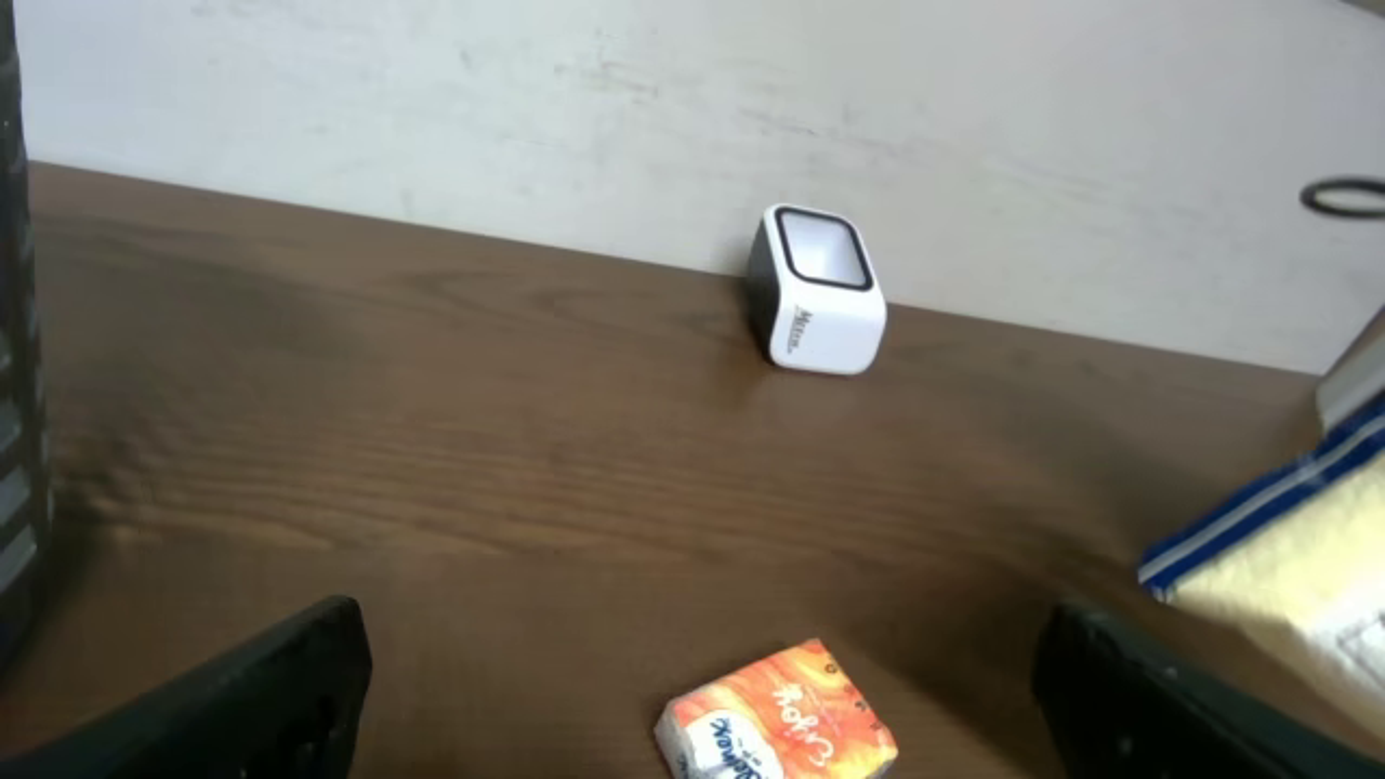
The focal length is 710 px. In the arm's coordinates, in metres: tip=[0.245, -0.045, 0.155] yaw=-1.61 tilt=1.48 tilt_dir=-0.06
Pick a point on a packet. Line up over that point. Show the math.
Packet: pixel (775, 723)
Where the gripper would land: below the picture
Error right in the picture ~ 0.070 m
Error up in the picture ~ 0.089 m
Picture right, in the arm's axes = (cos(yaw), sin(yaw)) = (cos(-1.61), sin(-1.61)) = (-0.039, -0.999)
Picture up, in the arm's axes = (-sin(yaw), cos(yaw)) = (0.999, -0.039)
Move = error right * picture right + error up * picture up = 0.070 * (-0.039, -0.999) + 0.089 * (0.999, -0.039) = (0.086, -0.073) m
Goal = tip + move = (0.245, -0.045) + (0.086, -0.073) = (0.331, -0.118) m
Length of the move = sqrt(0.086**2 + (-0.073)**2) = 0.113 m
Lined up before moving (within 0.02 m)? 0.113 >= 0.02, so no
